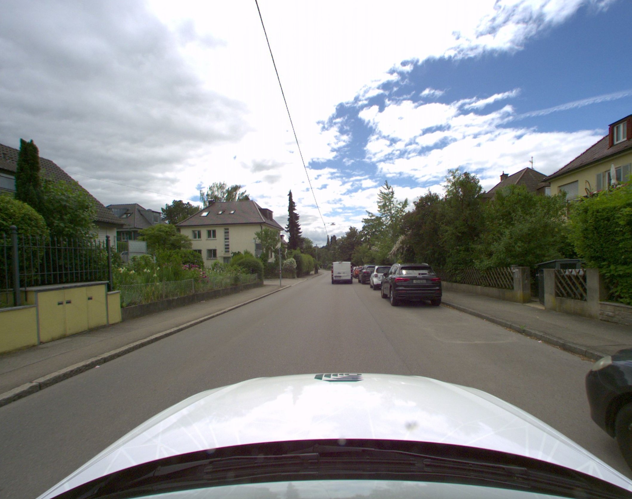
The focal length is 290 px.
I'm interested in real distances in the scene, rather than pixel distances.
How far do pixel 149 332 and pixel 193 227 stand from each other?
3737 centimetres

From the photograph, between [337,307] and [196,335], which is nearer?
[196,335]

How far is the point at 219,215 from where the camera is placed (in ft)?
138

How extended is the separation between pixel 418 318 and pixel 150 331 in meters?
6.69

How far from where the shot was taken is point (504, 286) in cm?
1003

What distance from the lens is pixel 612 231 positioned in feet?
18.9

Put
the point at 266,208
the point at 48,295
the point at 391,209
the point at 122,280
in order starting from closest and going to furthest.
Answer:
the point at 48,295
the point at 122,280
the point at 391,209
the point at 266,208

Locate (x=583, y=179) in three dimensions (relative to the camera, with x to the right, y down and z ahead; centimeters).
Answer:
(1645, -422, 1684)

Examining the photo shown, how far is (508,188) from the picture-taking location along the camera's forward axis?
1190 cm

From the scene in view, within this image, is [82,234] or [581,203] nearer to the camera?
[581,203]

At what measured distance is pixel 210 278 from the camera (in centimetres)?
1532

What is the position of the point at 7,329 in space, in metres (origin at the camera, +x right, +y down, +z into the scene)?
(-5.45, 1.42, 5.43)

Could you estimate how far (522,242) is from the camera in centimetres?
968

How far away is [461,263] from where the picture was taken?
1380 cm

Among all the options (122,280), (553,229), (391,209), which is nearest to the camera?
(122,280)

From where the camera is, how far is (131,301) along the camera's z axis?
28.9ft

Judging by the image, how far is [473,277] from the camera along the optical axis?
40.1 feet

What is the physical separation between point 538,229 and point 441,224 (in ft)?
18.0

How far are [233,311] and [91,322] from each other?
4.03 meters

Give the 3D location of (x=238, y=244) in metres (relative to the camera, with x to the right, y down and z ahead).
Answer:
(-10.49, -0.61, 40.39)

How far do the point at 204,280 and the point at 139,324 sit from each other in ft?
21.2

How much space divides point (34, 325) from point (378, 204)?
109ft

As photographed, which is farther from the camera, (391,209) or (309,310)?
(391,209)
